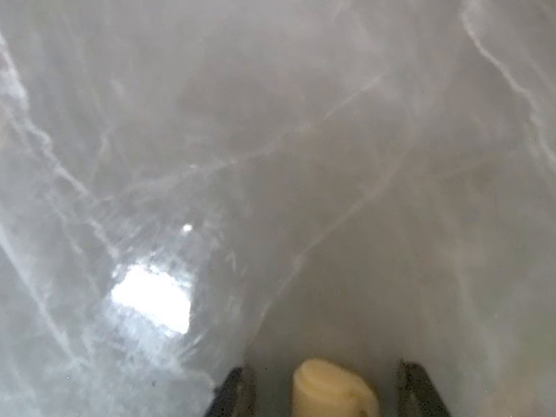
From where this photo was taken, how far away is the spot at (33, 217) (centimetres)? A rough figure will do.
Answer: It's about 10 centimetres away.
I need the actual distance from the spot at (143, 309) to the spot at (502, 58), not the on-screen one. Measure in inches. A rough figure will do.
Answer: That's roughly 3 inches.
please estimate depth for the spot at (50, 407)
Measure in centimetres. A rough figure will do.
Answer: The spot at (50, 407) sits about 11 centimetres away.
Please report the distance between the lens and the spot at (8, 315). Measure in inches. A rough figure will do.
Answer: The spot at (8, 315) sits about 4 inches away.
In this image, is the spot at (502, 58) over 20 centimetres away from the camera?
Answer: No.
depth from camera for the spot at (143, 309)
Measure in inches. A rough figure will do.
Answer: The spot at (143, 309) sits about 4 inches away.
